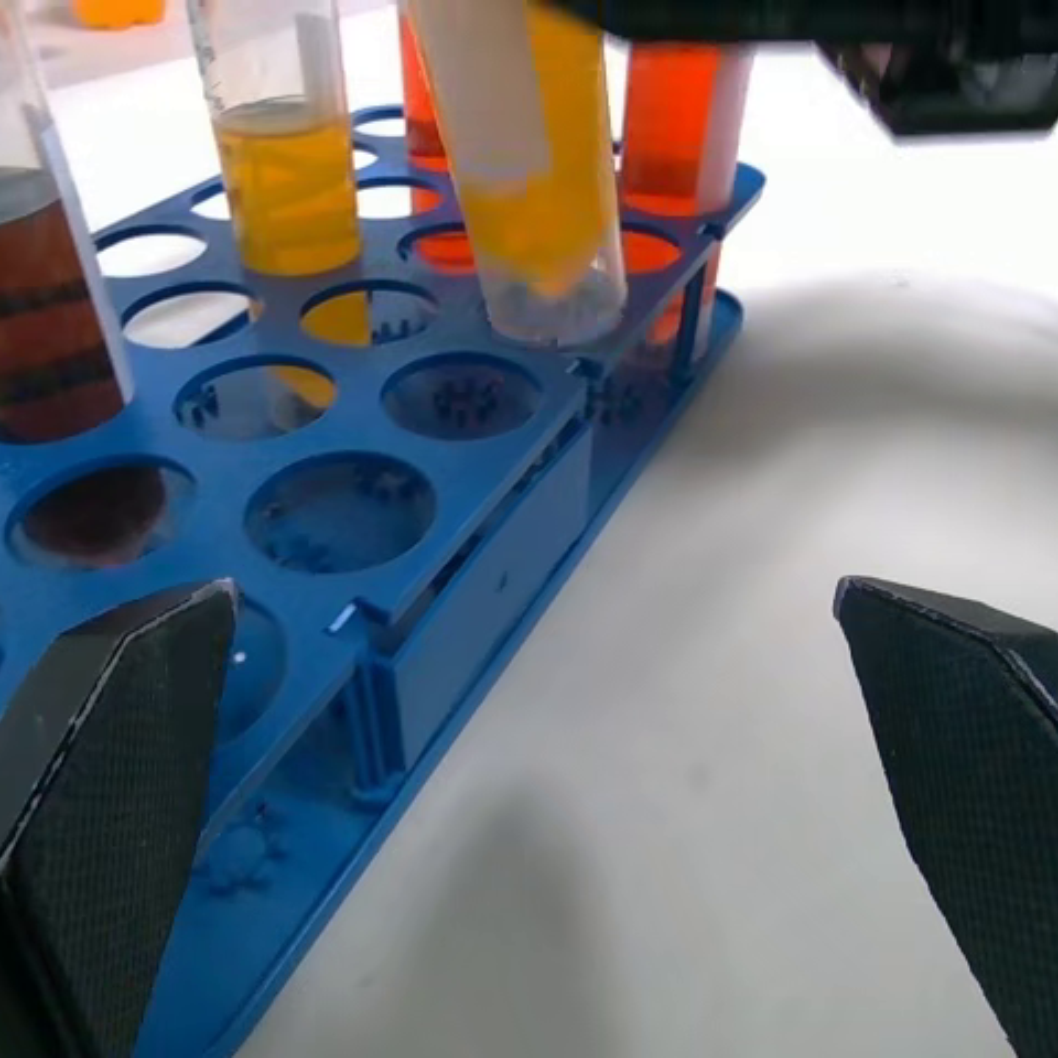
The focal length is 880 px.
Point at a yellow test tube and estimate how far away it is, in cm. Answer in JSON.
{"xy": [512, 65], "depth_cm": 13.4}
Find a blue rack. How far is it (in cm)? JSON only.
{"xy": [472, 527], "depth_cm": 13.1}
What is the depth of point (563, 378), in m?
0.16
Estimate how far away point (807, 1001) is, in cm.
11.8
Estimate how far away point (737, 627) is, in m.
0.17
